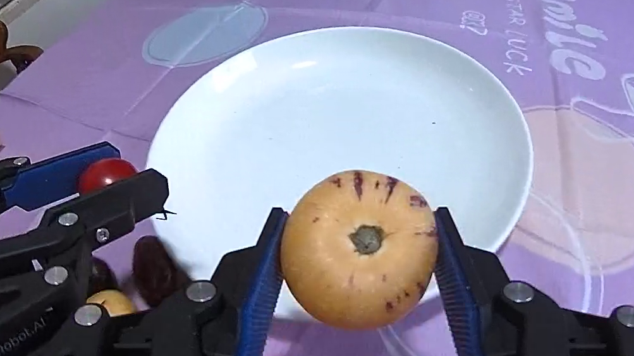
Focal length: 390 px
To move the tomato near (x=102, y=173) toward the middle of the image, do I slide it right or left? right
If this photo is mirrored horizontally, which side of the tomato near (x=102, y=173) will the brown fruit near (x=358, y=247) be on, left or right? left
